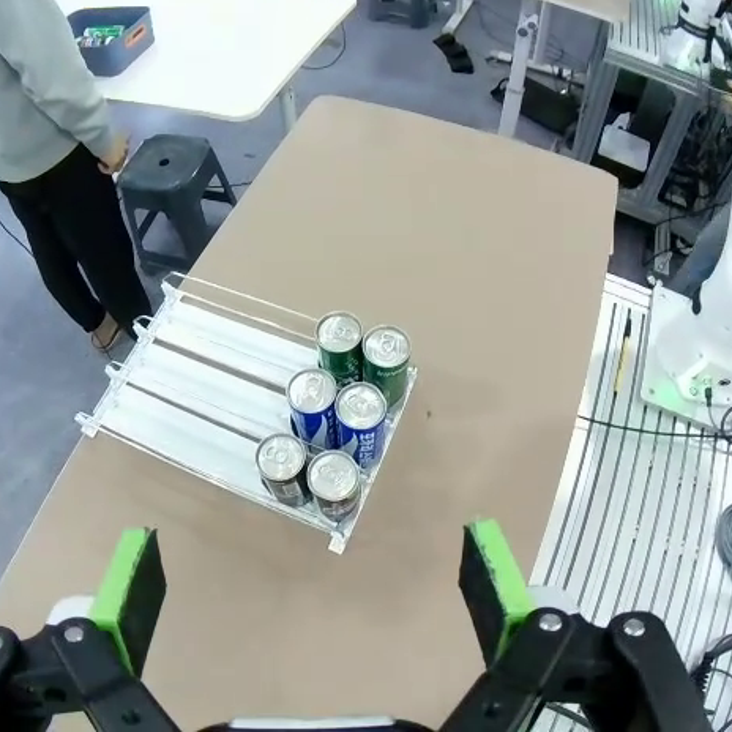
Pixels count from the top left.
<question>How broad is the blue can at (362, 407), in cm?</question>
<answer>4.7 centimeters</answer>
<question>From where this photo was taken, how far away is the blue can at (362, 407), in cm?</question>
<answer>56.4 centimeters</answer>
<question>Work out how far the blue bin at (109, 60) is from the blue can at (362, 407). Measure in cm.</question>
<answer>106.9 centimeters</answer>
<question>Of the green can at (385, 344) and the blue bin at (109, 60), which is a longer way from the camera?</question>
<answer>the blue bin</answer>
